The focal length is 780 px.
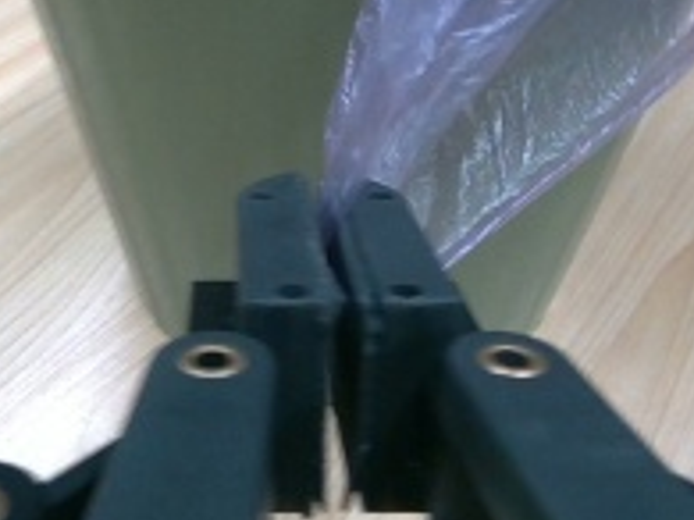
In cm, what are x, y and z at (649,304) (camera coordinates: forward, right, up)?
(28.9, 10.6, -1.5)

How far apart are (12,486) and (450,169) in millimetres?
79

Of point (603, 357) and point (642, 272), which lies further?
point (642, 272)

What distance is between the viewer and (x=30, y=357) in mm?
258

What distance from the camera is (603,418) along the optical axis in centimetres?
6.8

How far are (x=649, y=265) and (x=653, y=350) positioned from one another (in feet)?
0.137

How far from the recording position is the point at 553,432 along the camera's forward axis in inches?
2.58

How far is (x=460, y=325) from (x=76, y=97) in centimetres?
14.8

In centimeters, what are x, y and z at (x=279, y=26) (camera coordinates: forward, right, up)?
(14.8, -1.3, 4.5)

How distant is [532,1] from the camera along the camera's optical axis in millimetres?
112

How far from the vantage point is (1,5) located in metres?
0.435

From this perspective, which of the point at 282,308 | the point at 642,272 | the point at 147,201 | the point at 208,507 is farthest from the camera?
the point at 642,272

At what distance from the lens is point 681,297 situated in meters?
0.291

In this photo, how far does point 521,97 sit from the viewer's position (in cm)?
11.8

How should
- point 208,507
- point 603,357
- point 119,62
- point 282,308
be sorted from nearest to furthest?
point 208,507 → point 282,308 → point 119,62 → point 603,357

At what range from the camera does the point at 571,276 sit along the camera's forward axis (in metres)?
0.295

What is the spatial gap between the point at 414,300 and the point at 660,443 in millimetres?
194

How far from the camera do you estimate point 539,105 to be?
12.0cm

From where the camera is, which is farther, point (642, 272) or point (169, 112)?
point (642, 272)

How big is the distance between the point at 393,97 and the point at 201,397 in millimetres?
55

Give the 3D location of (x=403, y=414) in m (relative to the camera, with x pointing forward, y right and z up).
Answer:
(0.085, 0.006, -0.017)

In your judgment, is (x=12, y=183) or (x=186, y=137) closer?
(x=186, y=137)
